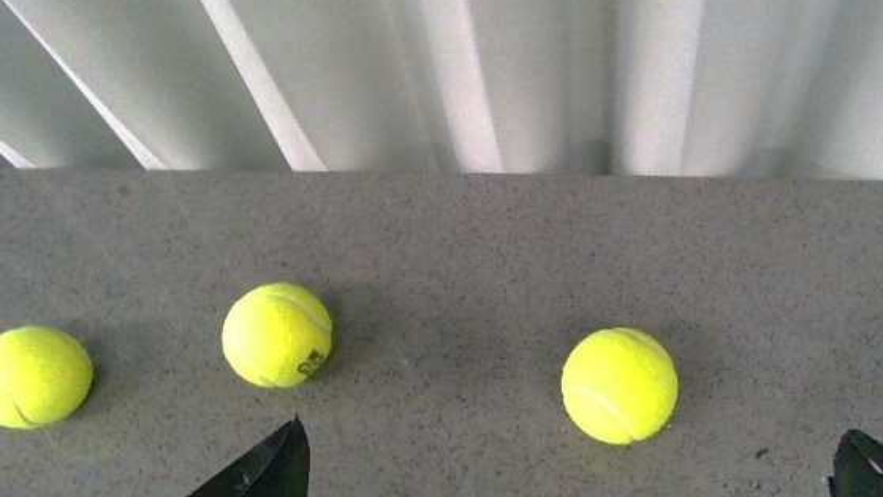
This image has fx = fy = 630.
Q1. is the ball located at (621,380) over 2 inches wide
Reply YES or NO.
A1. YES

